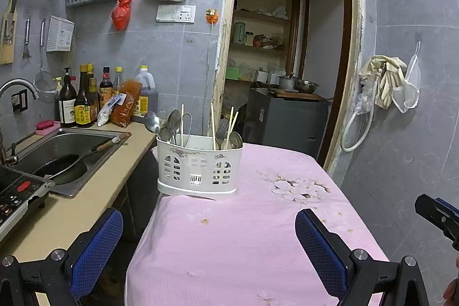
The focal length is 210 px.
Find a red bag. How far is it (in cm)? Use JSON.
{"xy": [121, 12], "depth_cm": 68.8}
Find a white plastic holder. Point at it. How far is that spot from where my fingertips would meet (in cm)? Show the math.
Where the fingertips would meet: pixel (208, 205), depth ≈ 13.1 cm
White plastic holder: pixel (194, 169), depth ≈ 43.1 cm
Forward = object depth − fingertip depth = 43.1 − 13.1 = 30.0 cm
Right of the fingertips ≈ -2.9 cm
Down from the fingertips ≈ 0.3 cm
Distance = √(forward² + right² + down²) = √(30.0² + (-2.9)² + 0.3²) = 30.1 cm
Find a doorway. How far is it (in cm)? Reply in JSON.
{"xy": [297, 44], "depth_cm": 183.0}
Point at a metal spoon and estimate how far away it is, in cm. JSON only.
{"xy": [153, 124], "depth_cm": 44.6}
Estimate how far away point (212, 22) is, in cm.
78.2
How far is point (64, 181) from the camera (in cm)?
45.2
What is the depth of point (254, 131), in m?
1.564
